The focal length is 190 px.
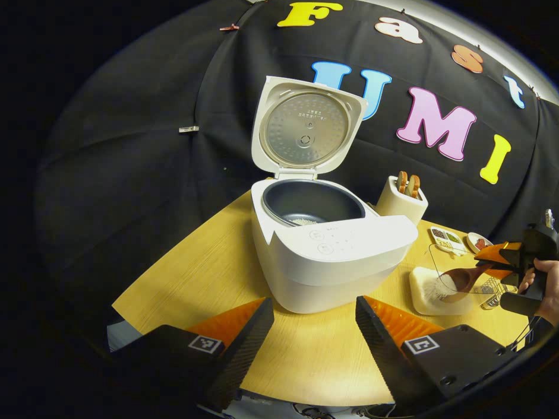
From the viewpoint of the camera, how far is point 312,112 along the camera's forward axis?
1.177 feet

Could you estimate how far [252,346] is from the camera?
3.50 inches

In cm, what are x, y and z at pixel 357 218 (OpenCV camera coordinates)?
(15.9, 1.9, 36.2)

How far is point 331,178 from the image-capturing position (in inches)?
31.40

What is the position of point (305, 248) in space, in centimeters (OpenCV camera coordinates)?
(2.7, 4.8, 20.0)

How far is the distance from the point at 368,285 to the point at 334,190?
0.261 m

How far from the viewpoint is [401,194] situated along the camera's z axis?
0.449 metres

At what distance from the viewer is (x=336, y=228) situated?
22.6 centimetres

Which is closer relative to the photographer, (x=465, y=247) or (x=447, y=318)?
(x=447, y=318)

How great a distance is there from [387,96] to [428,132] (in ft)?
0.795

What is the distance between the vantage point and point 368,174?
735mm

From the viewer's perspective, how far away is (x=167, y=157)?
0.716 meters

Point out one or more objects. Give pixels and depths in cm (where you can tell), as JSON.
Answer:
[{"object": "white rice cooker", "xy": [329, 258], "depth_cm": 19.2}, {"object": "wooden spoon", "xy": [460, 279]}, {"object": "rice container", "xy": [436, 294], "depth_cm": 26.8}]

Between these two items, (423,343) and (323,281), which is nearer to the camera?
(423,343)

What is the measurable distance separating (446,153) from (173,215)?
1312mm

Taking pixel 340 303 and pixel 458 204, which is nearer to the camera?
pixel 340 303

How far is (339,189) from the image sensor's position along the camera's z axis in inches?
17.09

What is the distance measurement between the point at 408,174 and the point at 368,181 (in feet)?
0.613
